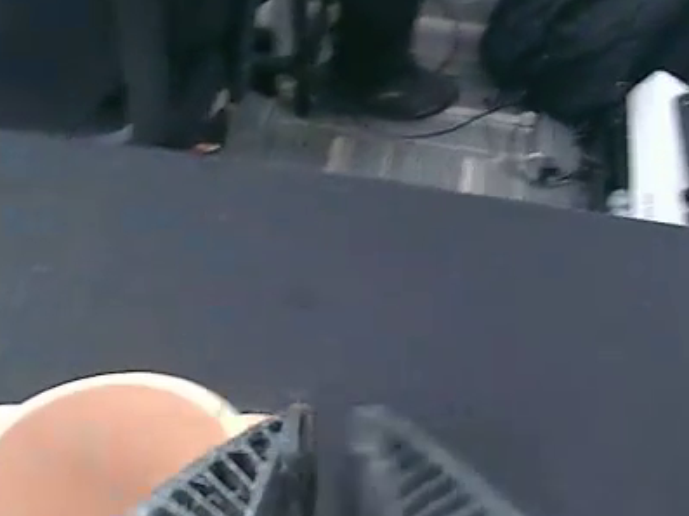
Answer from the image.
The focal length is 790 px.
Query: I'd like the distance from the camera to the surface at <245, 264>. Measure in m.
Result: 0.414 m
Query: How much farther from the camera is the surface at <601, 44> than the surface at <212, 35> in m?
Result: 0.352 m
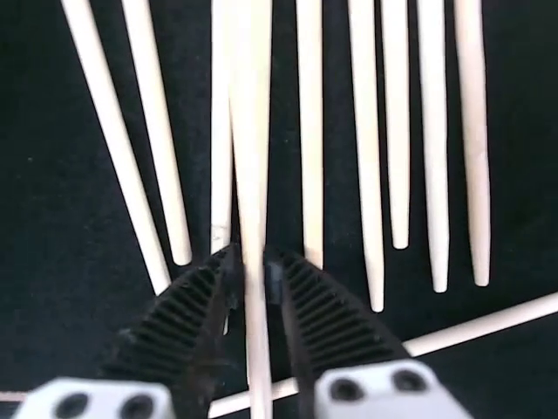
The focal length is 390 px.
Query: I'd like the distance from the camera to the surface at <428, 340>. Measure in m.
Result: 0.146 m
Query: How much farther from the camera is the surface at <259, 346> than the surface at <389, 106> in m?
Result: 0.025 m
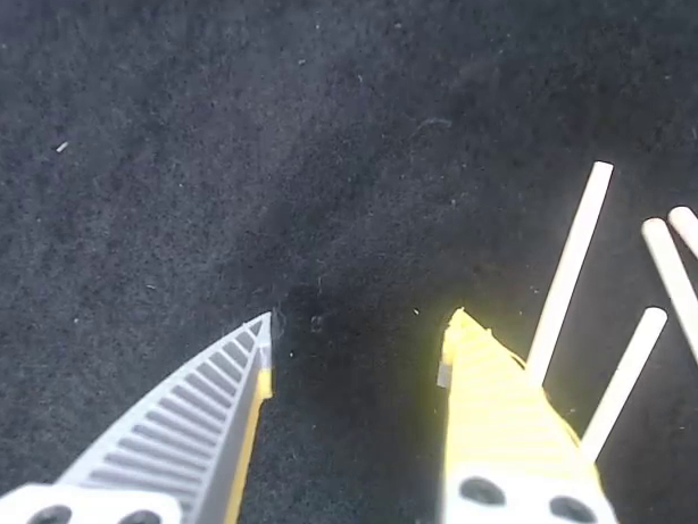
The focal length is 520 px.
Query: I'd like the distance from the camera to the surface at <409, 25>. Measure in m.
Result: 0.133 m
